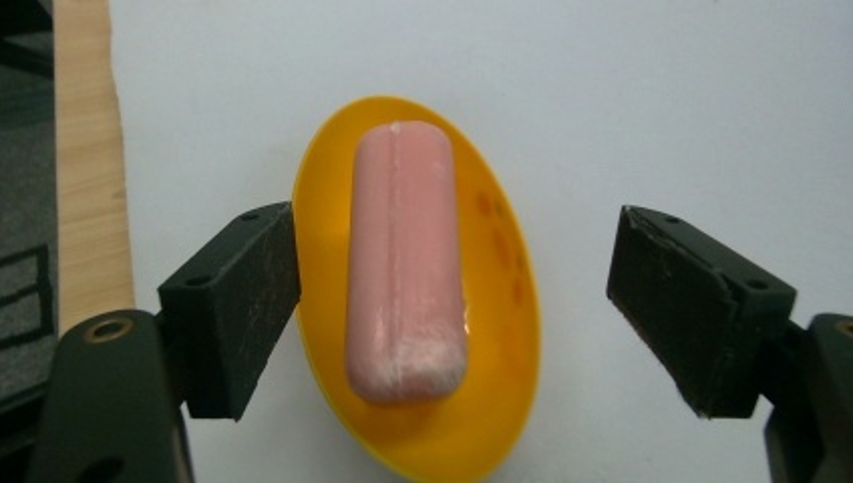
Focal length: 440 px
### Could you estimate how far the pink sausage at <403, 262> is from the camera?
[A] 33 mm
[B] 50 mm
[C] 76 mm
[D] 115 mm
D

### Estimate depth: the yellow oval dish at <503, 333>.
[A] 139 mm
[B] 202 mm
A

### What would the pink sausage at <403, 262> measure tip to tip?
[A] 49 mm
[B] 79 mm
B

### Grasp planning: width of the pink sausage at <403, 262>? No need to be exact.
29 mm

